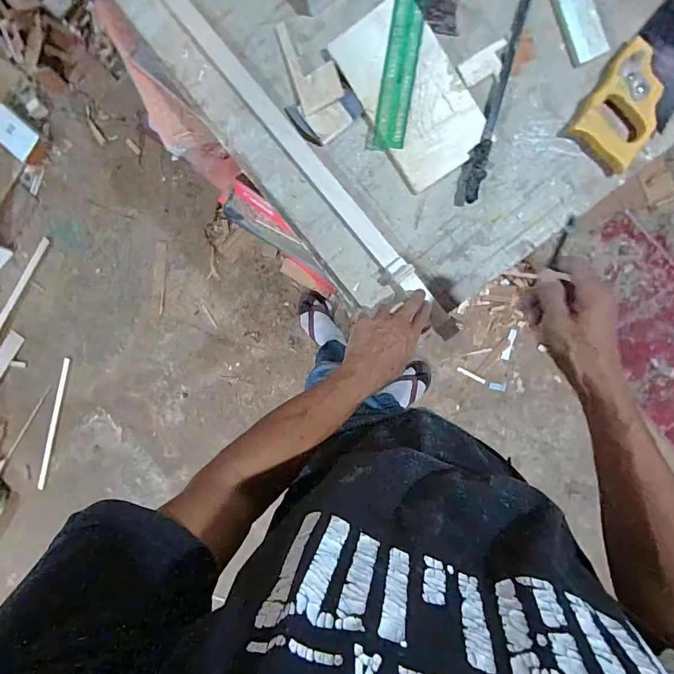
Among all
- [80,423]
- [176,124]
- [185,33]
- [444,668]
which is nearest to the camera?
[444,668]

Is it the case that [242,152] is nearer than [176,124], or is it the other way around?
[242,152]

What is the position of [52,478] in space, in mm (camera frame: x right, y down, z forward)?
(-1097, 545, 1505)

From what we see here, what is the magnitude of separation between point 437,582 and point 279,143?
2.010 feet

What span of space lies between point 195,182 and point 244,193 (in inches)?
29.02

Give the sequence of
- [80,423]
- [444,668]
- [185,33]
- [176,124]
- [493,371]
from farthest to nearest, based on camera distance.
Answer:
[80,423], [493,371], [176,124], [185,33], [444,668]

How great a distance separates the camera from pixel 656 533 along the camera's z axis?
354mm

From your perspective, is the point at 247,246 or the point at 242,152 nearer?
the point at 242,152

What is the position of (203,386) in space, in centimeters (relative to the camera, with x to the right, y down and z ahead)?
(-47.9, 17.4, 143.5)

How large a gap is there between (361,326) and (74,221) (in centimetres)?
136.7

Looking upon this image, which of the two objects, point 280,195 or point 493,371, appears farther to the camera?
point 493,371

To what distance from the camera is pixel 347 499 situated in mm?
299

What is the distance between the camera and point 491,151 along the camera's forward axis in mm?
633

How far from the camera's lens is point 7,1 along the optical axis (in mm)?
1185

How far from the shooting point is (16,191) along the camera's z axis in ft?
4.52

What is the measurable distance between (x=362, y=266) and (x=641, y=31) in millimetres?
486

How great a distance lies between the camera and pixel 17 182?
1.37 metres

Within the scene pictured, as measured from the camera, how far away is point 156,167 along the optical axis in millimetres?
1384

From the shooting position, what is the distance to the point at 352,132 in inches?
24.99

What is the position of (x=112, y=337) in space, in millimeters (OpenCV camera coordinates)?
(-825, 2, 1453)

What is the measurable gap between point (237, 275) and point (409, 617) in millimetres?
1295

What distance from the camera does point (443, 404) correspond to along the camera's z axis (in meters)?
1.37

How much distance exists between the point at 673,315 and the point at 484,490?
45.89 inches
